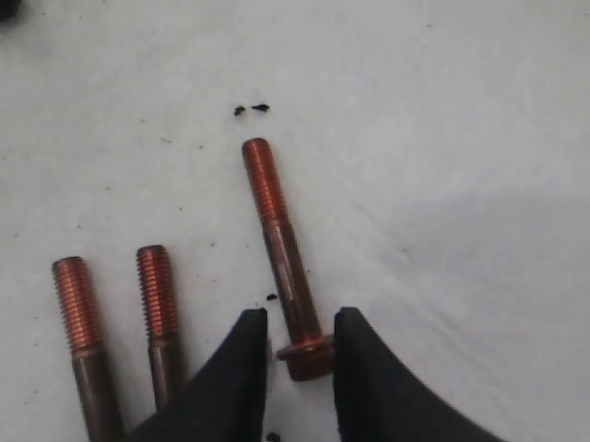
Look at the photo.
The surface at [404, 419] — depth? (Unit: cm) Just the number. 6.8
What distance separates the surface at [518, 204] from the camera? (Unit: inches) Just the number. 6.1
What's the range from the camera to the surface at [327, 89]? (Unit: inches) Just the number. 6.1
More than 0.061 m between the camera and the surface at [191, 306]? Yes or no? yes
